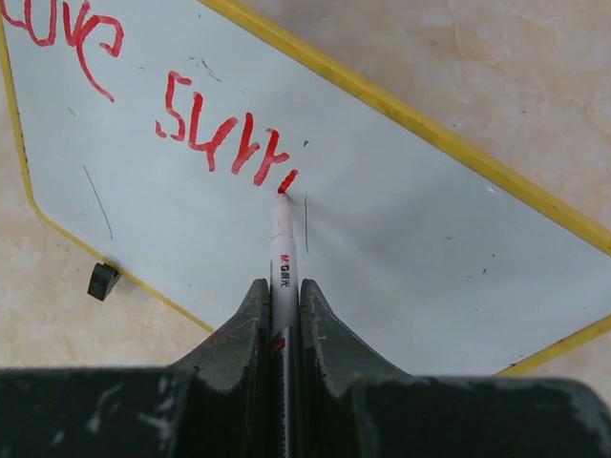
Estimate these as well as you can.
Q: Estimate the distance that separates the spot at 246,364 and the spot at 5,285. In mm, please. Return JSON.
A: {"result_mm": 339}
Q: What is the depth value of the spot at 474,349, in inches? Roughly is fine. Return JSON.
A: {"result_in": 8}
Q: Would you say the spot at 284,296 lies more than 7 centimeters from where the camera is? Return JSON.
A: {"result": true}
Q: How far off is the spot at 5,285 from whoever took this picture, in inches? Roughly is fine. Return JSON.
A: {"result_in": 13}
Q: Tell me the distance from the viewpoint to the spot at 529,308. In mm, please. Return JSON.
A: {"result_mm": 173}
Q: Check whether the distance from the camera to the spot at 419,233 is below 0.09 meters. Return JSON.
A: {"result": false}
